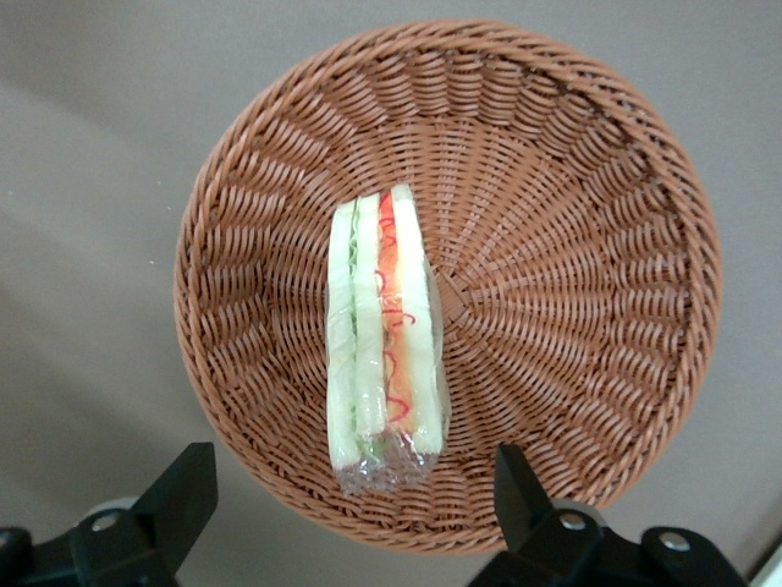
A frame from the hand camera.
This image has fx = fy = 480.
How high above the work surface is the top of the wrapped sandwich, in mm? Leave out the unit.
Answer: 131
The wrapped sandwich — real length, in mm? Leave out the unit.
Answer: 146
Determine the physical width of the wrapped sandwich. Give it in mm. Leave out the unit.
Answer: 53
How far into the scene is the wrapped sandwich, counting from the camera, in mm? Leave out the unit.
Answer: 198
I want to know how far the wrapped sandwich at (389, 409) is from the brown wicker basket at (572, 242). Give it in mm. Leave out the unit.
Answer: 160
